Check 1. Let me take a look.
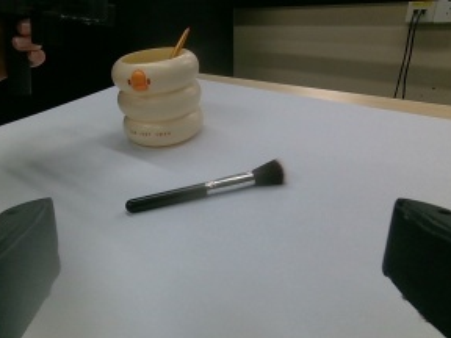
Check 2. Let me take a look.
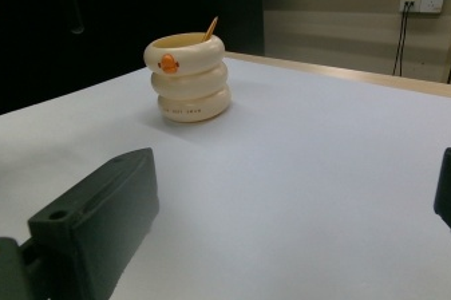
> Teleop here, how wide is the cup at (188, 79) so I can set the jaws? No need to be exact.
10cm.
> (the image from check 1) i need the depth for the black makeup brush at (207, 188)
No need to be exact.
31cm.
